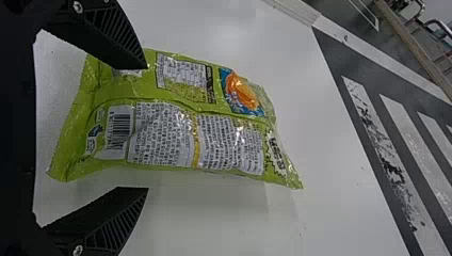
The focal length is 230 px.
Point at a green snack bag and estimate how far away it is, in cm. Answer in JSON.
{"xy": [178, 115], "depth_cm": 20.3}
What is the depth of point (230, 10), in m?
0.493
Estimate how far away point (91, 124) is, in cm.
19.0
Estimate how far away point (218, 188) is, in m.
0.254
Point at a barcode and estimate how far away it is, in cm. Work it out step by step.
Position in the image: (119, 125)
Edges: (117, 148), (120, 114)
Apparent span = sqrt((120 - 117)^2 + (148 - 114)^2) = 34 px
True span: about 2.7 cm
Distance = focal length * true span / apparent span = 230 * 2.7 / 34 = 18.3 cm
